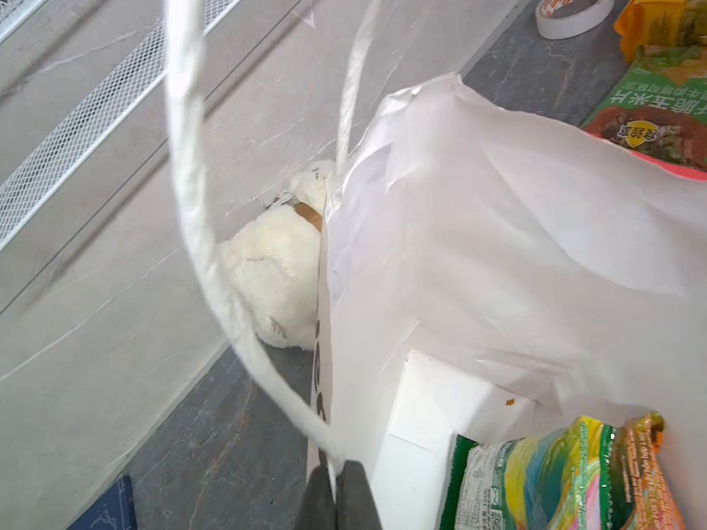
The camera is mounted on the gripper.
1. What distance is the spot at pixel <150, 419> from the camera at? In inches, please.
21.3
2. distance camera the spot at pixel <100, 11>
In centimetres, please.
36.8
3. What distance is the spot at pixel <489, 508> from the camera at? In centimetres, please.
22.0
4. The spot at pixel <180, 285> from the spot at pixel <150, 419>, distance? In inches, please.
7.3
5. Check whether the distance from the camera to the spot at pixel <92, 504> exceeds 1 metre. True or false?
false
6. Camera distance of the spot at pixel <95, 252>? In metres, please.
0.440
